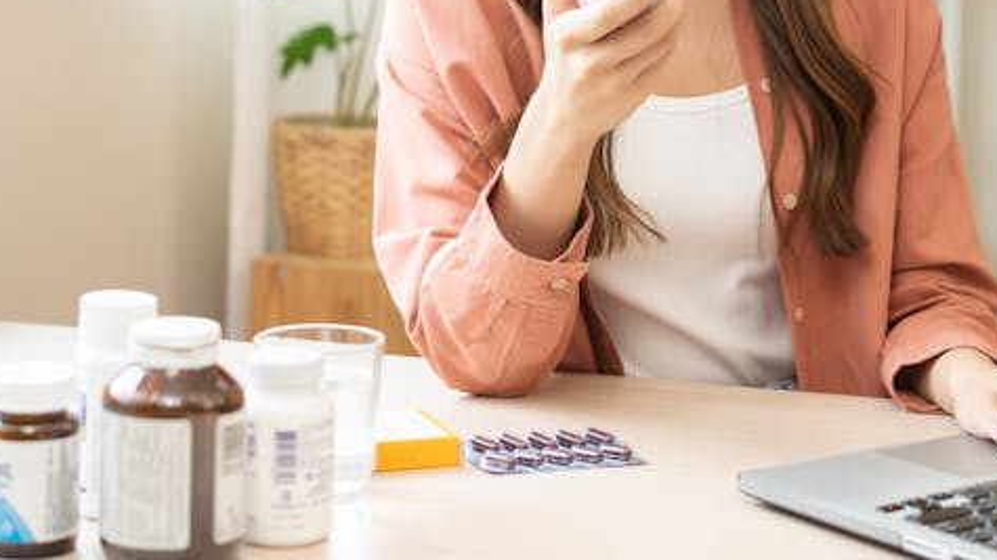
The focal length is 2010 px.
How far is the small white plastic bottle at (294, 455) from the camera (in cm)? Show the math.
Edge pixels: (289, 340), (288, 547)
Real size ≈ 10.5 cm
Apparent size = √((289 − 288)² + (547 − 340)²) = 207 px
Distance from the camera = focal length × real size / apparent size = 2010 × 10.5 / 207 = 102.0 cm
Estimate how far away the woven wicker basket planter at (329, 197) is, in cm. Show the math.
Edge pixels: (323, 117), (323, 259)
Real size ≈ 18.6 cm
Apparent size = 259 − 117 = 142 px
Distance from the camera = focal length × real size / apparent size = 2010 × 18.6 / 142 = 263.3 cm
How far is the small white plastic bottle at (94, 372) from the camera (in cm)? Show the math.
Edge pixels: (152, 293), (85, 518)
Real size ≈ 12.4 cm
Apparent size = √((152 − 85)² + (518 − 293)²) = 235 px
Distance from the camera = focal length × real size / apparent size = 2010 × 12.4 / 235 = 106.1 cm
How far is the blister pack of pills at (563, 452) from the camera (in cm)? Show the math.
Edge pixels: (464, 456), (630, 446)
Real size ≈ 10.3 cm
Apparent size = √((630 − 464)² + (456 − 446)²) = 166 px
Distance from the camera = focal length × real size / apparent size = 2010 × 10.3 / 166 = 124.7 cm
